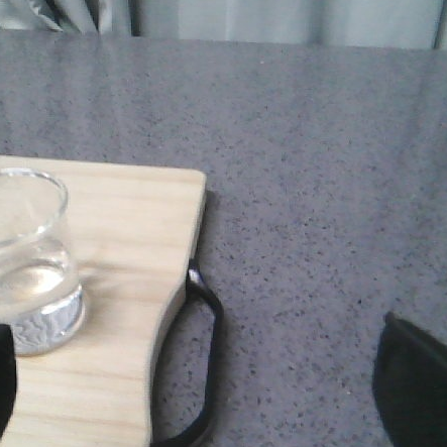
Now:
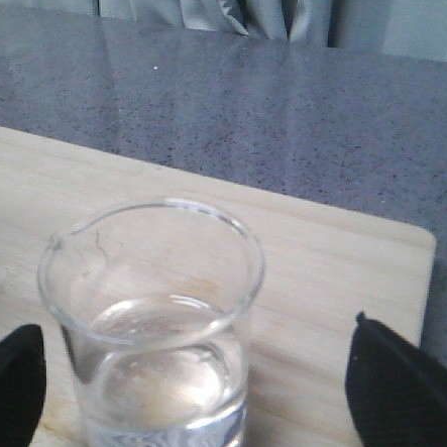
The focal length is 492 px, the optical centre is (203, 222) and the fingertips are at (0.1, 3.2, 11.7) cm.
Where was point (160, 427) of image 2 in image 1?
[27, 312]
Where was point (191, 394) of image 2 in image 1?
[43, 288]
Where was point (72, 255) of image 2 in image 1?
out of view
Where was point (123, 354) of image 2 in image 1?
out of view
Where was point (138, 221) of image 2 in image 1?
out of view
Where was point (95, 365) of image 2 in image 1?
out of view
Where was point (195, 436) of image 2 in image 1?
[52, 314]
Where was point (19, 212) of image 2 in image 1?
out of view
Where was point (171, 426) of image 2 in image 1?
[34, 310]
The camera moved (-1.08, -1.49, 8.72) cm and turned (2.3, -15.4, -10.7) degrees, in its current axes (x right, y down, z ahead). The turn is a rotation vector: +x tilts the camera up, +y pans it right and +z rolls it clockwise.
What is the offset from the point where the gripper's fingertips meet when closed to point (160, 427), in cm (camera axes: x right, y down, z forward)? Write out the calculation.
In image 1: (27, 312)
Lens distortion: small
Without the rotation = (27, 312) rotated by (-2.3, 15.4, 10.7) degrees = (150, 306)
Shift in y = 306 − 427 = -121 px
Pixels from centre = 306 − 222 = 84 px
Depth = (focal length × move down − pixels from centre × move ahead) / shift = (492 × (-1.49) − 84 × 8.72) / (-121) = (-733.08 − 732.48) / (-121) = -1465.56 / (-121) = 12.1 cm
Right of the camera = (x − centre x) × depth / focal length = (160 − 203) × 12.1 / 492 = -1.1 cm
Down from the camera = (y − centre y) × depth / focal length = (427 − 222) × 12.1 / 492 = 5.0 cm
Offset = (right, down, depth) − fingertips = (-1.1, 5.0, 12.1) − (0.1, 3.2, 11.7) = (-1.2, 1.8, 0.4) cm
If I closed now, would that point be between the fingertips? no
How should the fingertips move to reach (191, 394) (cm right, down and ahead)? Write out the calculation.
In image 1: (43, 288)
Lens distortion: small
Without the rotation = (43, 288) rotated by (-2.3, 15.4, 10.7) degrees = (169, 287)
Shift in y = 287 − 394 = -107 px
Pixels from centre = 287 − 222 = 65 px
Depth = (focal length × move down − pixels from centre × move ahead) / shift = (492 × (-1.49) − 65 × 8.72) / (-107) = (-733.08 − 566.8) / (-107) = -1299.88 / (-107) = 12.1 cm
Right of the camera = (x − centre x) × depth / focal length = (191 − 203) × 12.1 / 492 = -0.3 cm
Down from the camera = (y − centre y) × depth / focal length = (394 − 222) × 12.1 / 492 = 4.2 cm
Offset = (right, down, depth) − fingertips = (-0.3, 4.2, 12.1) − (0.1, 3.2, 11.7) = (-0.4, 1.0, 0.4) cm
If I closed now, would that point be between the fingertips? maybe
